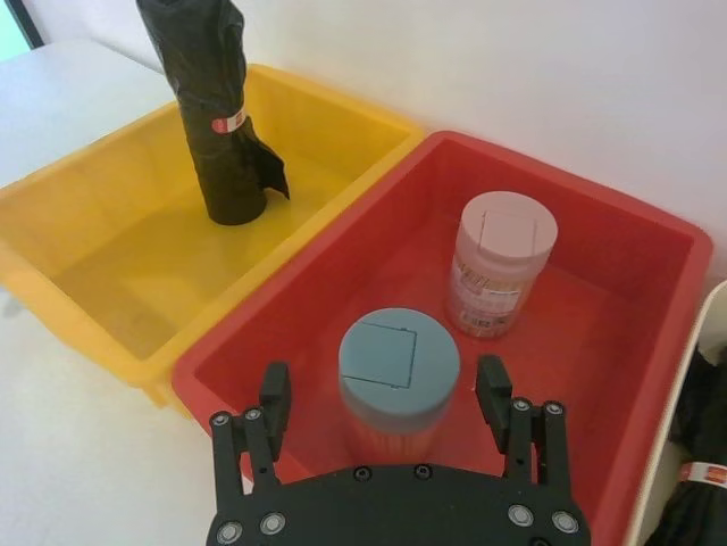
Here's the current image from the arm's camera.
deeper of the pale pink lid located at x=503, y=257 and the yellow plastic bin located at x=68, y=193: The yellow plastic bin
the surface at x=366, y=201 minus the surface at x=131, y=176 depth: -6.4 cm
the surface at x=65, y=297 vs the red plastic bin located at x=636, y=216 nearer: The surface at x=65, y=297
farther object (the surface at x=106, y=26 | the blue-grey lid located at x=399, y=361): The surface at x=106, y=26
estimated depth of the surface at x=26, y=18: 61.1 cm
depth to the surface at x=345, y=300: 28.9 cm
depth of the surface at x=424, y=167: 29.7 cm
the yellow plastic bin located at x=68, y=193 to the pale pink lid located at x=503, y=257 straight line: 28.1 cm
